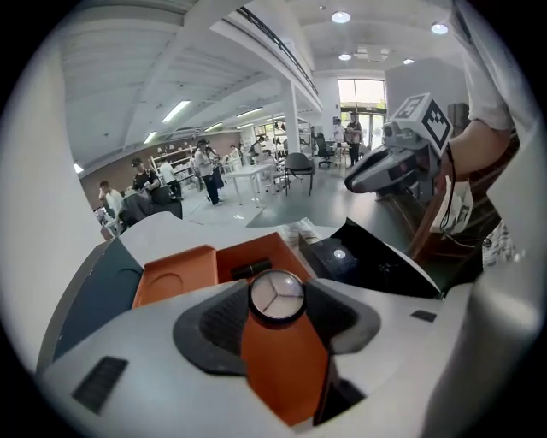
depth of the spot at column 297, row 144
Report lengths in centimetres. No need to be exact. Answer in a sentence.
From where the picture was taken, the spot at column 297, row 144 is about 279 centimetres away.

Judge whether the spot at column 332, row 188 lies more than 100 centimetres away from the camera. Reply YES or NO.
YES

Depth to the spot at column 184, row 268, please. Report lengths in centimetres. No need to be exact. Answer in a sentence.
Looking through the camera, the spot at column 184, row 268 is about 17 centimetres away.

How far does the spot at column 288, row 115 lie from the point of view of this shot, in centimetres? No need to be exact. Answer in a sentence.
From the viewpoint of this photo, the spot at column 288, row 115 is 247 centimetres away.

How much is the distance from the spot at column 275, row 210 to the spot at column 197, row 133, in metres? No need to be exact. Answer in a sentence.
The real-world distance between the spot at column 275, row 210 and the spot at column 197, row 133 is approximately 4.75 metres.

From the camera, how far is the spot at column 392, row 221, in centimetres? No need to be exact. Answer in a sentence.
In this image, the depth of the spot at column 392, row 221 is roughly 141 centimetres.

